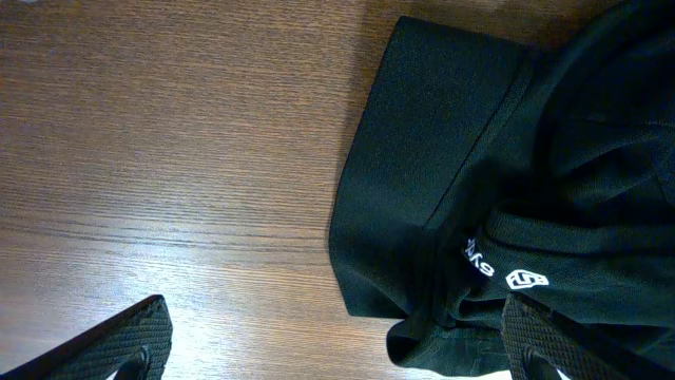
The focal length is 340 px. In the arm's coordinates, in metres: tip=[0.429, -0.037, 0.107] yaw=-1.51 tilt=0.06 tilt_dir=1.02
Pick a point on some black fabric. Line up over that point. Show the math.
Black fabric: at (512, 156)
Going straight down, the gripper lands at: (347, 174)
Offset right in the picture ≈ 0.080 m
Offset up in the picture ≈ 0.018 m
Picture right, in the arm's axes = (cos(yaw), sin(yaw)) = (cos(-1.51), sin(-1.51)) = (0.061, -0.998)
Picture up, in the arm's axes = (-sin(yaw), cos(yaw)) = (0.998, 0.061)
Move = offset right × picture right + offset up × picture up = 0.080 × (0.061, -0.998) + 0.018 × (0.998, 0.061) = (0.023, -0.079) m
Goal = tip + move = (0.429, -0.037) + (0.023, -0.079) = (0.452, -0.116) m
Length of the move = √(0.023² + (-0.079)²) = 0.082 m
Lined up before moving (within 0.02 m)? 0.082 ≥ 0.02, so no
